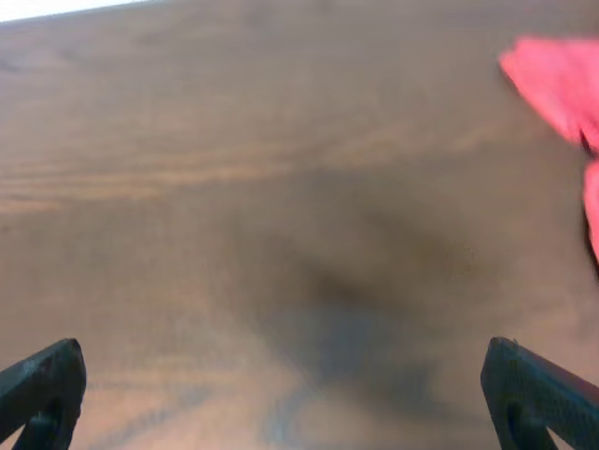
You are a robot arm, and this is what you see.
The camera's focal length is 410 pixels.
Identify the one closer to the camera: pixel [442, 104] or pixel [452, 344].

pixel [452, 344]

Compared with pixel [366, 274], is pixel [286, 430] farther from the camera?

no

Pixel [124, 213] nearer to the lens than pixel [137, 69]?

yes

